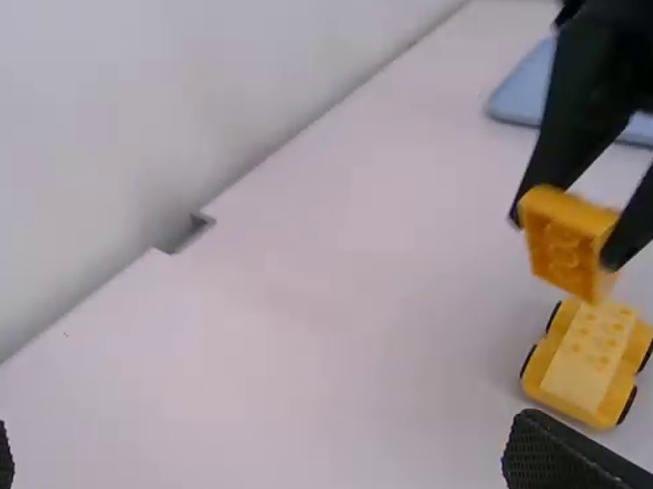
Operator: Quick one: lateral offset from the jaws to the yellow car? Reply in plain English.
Robot: To line the gripper up with the yellow car, it needs to move 197 mm right.
Operator: If the gripper moves 81 mm in the direction it points, is it still short of the orange-yellow block at (566,227), or not? Reply YES or NO.
Robot: YES.
Operator: If I wanted my jaws lined up with the orange-yellow block at (566,227), how far would I slide sideways? Reply in plain English.
Robot: Measured left/right from the fingertips, the orange-yellow block at (566,227) sits 115 mm right.
Operator: Would moving the gripper 300 mm in its pointing direction leave it still before the yellow car? Reply YES or NO.
Robot: NO.
